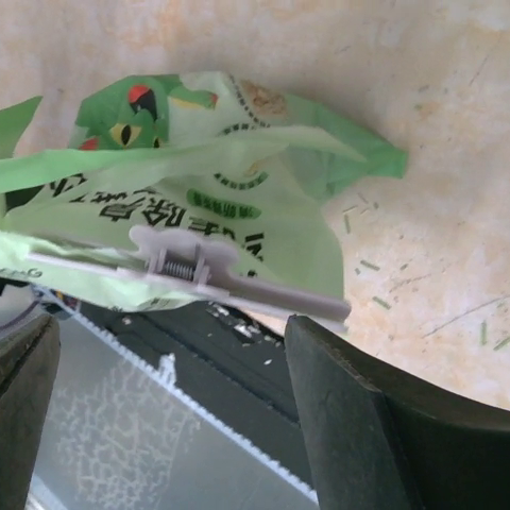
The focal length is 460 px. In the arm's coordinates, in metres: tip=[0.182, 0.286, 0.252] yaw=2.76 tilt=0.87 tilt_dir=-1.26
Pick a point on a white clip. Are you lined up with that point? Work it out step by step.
White clip: pixel (245, 292)
Where the gripper would land if it went straight down: (258, 282)
Gap right in the picture ≈ -0.004 m
Gap up in the picture ≈ -0.005 m
Picture right, in the arm's axes = (cos(yaw), sin(yaw)) = (cos(2.76), sin(2.76)) = (-0.928, 0.372)
Picture up, in the arm's axes = (-sin(yaw), cos(yaw)) = (-0.372, -0.928)
Move = gap right × picture right + gap up × picture up = -0.004 × (-0.928, 0.372) + (-0.005) × (-0.372, -0.928) = (0.006, 0.003) m
Goal = tip + move = (0.182, 0.286) + (0.006, 0.003) = (0.188, 0.289) m
Length of the move = √(0.006² + 0.003²) = 0.007 m
Lined up (within 0.02 m)? 0.007 < 0.02, so yes
